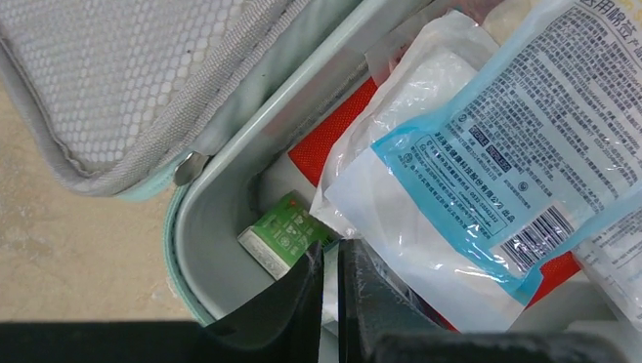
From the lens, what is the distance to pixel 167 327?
1.42 inches

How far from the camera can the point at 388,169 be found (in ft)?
0.54

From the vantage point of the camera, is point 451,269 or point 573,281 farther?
point 573,281

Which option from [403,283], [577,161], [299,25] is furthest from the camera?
[403,283]

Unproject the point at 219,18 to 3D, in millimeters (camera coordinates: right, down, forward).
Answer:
(-29, -48, 125)

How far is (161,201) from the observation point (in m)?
0.25

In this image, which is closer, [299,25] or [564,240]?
[299,25]

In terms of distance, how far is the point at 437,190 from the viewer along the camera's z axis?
0.519 ft

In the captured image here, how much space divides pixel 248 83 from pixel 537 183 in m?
0.11

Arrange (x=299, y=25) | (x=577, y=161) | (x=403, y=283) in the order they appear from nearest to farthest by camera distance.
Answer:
1. (x=299, y=25)
2. (x=577, y=161)
3. (x=403, y=283)

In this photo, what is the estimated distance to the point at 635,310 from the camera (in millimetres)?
158

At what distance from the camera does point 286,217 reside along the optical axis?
0.20 metres

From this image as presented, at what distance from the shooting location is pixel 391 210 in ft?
0.54

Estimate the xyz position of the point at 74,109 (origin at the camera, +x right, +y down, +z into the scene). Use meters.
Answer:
(-0.083, -0.025, 0.150)

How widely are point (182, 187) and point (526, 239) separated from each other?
0.13m

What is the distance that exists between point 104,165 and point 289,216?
83mm

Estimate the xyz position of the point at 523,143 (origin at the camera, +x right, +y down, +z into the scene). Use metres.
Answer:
(0.075, -0.014, 0.148)

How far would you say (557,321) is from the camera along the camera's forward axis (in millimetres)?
201

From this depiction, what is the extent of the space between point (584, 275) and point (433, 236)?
0.09 meters

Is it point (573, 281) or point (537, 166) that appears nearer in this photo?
point (537, 166)

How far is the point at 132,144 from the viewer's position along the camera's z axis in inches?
5.33

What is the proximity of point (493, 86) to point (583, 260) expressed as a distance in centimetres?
8.7

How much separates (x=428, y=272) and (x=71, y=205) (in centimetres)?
21.0
